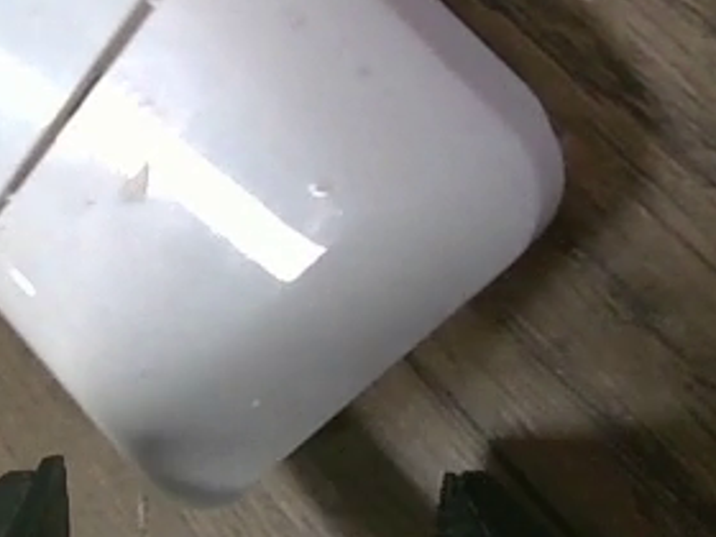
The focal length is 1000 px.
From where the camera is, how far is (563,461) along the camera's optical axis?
9.6cm

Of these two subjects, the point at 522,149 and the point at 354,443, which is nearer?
the point at 522,149

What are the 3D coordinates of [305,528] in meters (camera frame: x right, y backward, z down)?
(-0.006, -0.113, 0.028)

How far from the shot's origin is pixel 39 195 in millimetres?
91

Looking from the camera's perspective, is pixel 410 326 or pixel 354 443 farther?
pixel 354 443

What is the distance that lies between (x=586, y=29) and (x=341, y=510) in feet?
0.184

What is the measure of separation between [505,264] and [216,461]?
32 mm

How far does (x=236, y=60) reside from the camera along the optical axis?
0.080 m

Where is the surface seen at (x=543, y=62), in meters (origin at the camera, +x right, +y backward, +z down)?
(0.017, -0.090, -0.019)

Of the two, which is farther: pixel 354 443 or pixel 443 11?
pixel 354 443

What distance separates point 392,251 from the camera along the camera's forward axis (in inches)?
3.17

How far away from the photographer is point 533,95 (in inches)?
3.46

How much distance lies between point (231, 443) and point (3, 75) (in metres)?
0.039

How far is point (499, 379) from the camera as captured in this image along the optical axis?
9.8 cm

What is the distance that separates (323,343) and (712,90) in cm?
3.8

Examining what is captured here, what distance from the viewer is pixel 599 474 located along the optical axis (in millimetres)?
94

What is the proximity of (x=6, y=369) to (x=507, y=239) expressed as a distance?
84 millimetres

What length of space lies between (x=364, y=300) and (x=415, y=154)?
0.043 ft

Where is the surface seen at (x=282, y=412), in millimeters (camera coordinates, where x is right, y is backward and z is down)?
(-7, -90, 13)

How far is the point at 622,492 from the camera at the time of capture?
9.3 cm

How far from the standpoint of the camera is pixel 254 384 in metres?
0.088
